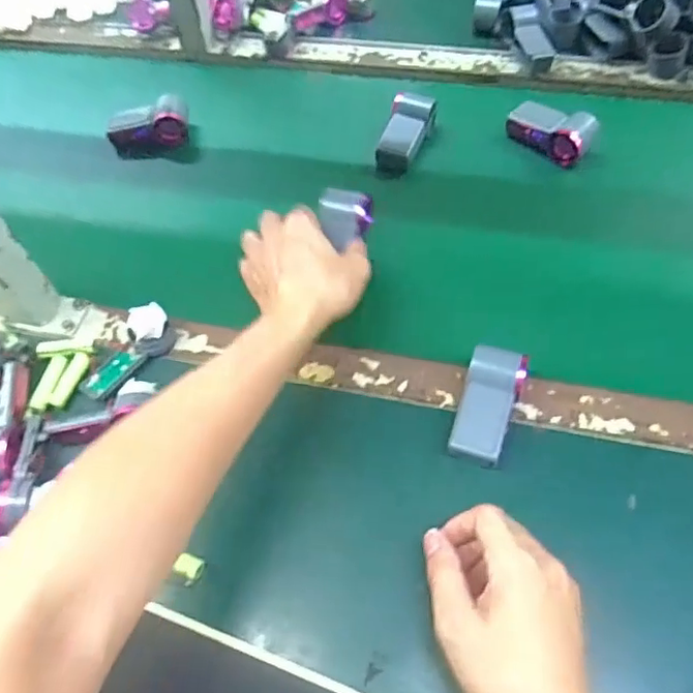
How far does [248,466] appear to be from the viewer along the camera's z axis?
484mm

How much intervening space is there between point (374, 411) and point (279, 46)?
0.545m

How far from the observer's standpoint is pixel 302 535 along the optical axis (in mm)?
465

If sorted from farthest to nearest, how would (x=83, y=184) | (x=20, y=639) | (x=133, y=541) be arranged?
1. (x=83, y=184)
2. (x=133, y=541)
3. (x=20, y=639)

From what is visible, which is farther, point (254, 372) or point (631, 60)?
point (631, 60)

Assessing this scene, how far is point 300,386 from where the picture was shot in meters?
0.514

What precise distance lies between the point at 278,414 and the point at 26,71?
69.0 cm

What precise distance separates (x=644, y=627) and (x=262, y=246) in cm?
40.7

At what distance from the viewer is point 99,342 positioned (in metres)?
0.550

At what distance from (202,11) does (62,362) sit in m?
0.500

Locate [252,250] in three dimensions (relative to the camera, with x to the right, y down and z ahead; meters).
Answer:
(-0.080, -0.082, 0.527)

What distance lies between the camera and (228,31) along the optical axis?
820mm

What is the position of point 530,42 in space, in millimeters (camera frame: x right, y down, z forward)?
(219, -363, 738)

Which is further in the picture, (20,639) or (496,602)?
(496,602)

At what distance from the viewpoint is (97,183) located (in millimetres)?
715

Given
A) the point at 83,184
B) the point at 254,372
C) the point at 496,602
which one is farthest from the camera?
the point at 83,184

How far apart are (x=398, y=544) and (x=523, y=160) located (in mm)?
433

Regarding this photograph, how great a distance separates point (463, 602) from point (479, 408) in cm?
14.9

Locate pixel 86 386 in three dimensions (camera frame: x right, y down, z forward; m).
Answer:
(-0.220, 0.034, 0.521)

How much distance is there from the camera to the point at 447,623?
361 millimetres

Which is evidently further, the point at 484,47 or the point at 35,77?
the point at 35,77

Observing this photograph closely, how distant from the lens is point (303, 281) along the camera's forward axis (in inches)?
18.28

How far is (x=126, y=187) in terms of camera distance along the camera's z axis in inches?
28.31
